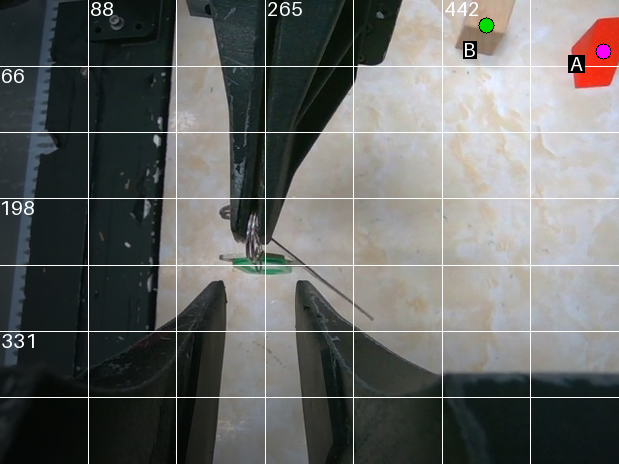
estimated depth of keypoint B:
12 in.
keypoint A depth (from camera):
12 in.
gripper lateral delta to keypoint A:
Right: 10 in.
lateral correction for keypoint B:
Right: 7 in.
